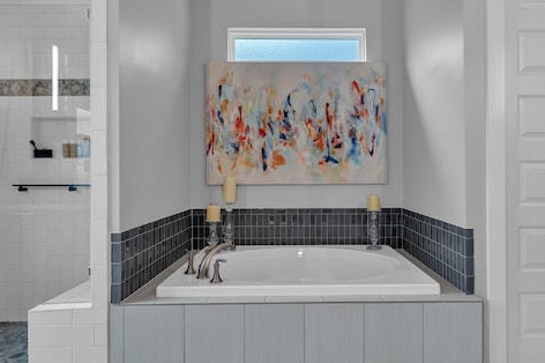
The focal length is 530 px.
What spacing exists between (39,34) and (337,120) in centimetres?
181

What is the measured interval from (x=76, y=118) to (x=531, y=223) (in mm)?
2264

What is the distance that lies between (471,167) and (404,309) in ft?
2.32

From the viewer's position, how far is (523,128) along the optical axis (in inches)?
100.0

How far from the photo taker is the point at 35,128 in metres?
2.57

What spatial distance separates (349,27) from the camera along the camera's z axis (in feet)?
11.4

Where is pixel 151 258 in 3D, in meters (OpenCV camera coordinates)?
(-0.61, 0.39, 2.71)

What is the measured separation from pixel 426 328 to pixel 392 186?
4.59 feet

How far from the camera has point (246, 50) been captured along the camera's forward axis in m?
3.54

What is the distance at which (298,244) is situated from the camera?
3499 millimetres

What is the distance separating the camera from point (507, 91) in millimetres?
2544

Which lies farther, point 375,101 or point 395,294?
point 375,101

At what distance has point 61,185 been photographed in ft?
8.38

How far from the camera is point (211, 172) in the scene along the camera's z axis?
3.49 m

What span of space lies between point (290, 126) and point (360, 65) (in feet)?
2.02

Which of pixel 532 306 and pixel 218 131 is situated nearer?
pixel 532 306

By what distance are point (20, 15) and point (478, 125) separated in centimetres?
221

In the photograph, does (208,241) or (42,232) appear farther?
(208,241)

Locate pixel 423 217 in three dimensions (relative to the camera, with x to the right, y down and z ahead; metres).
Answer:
(0.87, 0.21, 2.99)

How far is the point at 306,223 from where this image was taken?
351cm

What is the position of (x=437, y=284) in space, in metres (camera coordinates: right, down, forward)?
(0.75, 0.47, 2.35)
